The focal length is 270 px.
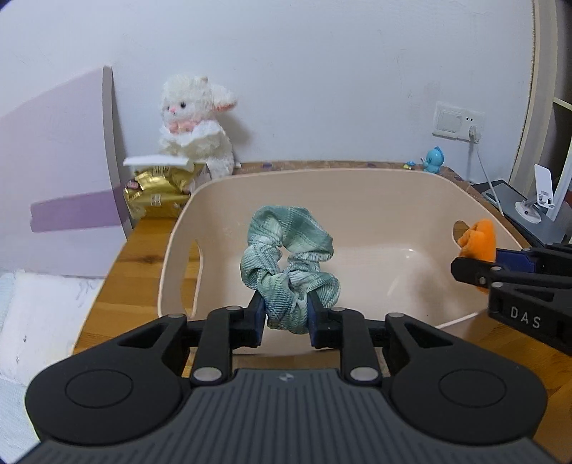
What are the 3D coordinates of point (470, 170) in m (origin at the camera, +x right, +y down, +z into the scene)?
(0.555, -0.192, 0.658)

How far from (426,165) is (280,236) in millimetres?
559

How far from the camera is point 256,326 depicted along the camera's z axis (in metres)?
0.103

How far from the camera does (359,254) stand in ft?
1.115

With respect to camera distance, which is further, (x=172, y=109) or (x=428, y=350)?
(x=172, y=109)

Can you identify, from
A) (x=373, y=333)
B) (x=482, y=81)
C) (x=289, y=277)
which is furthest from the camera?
(x=482, y=81)

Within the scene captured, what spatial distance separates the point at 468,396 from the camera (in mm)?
43

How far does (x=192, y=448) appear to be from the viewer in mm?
35

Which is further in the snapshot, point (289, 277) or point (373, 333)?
point (289, 277)

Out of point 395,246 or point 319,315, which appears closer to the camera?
point 319,315

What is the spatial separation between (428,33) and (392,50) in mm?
118

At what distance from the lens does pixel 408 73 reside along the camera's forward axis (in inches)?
19.62

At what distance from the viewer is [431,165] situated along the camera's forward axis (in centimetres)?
56.9

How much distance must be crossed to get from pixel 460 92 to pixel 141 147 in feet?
2.715

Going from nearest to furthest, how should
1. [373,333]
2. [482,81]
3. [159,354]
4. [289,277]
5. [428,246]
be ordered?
[159,354] < [373,333] < [289,277] < [428,246] < [482,81]

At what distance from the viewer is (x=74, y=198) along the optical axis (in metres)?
0.505

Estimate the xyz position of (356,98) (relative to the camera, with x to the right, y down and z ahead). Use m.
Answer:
(0.157, -0.306, 0.538)

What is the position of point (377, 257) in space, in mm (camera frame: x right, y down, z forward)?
(117, 32, 336)

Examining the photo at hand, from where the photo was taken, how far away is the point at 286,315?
0.138 metres

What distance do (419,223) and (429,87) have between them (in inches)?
17.08

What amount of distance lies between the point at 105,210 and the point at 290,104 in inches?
19.47

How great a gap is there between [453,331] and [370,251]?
216 mm

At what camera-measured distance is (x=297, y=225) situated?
0.176 meters
